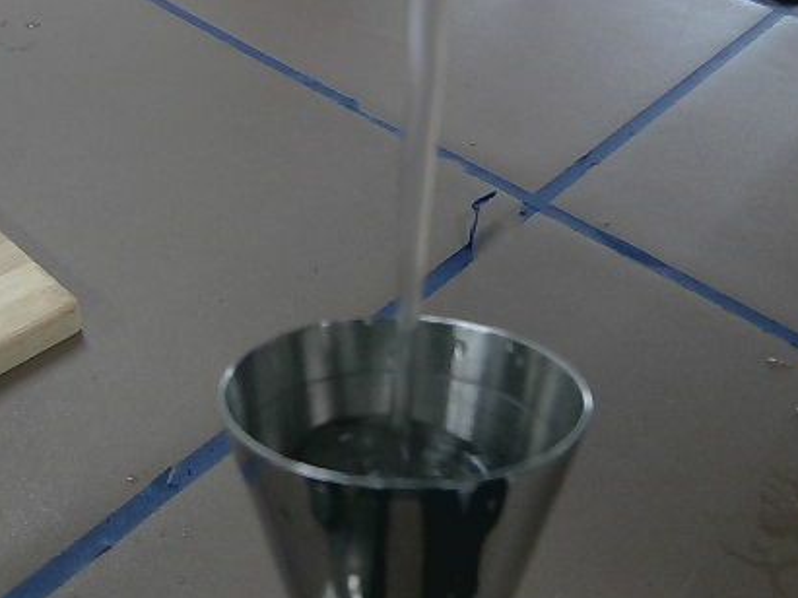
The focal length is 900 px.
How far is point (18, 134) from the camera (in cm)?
50.5
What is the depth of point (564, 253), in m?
0.465
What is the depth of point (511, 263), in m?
0.454
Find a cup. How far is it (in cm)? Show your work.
Location: (402, 548)
Edge pixels: (253, 498), (552, 498)
Size in the image = 552 - 253 = 299 px
Actual size ~ 3.6 cm
Depth = focal length * actual size / size in the image = 900 * 3.6 / 299 = 10.8 cm
